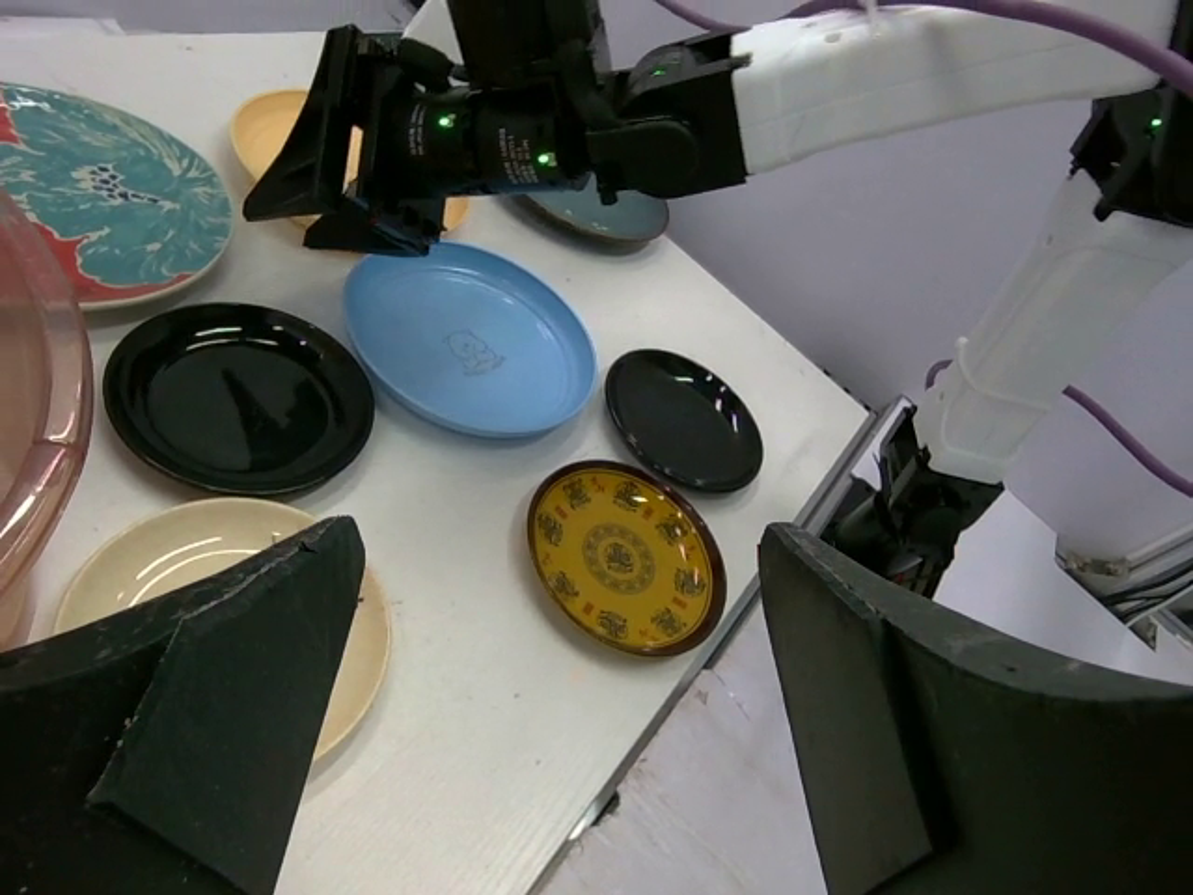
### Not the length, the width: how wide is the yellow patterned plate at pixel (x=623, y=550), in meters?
0.150

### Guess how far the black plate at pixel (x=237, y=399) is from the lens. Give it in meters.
0.445

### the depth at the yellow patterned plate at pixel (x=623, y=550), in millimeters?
513

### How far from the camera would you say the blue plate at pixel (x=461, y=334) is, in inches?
22.6

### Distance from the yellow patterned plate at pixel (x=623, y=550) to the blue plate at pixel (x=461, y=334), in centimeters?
21.2

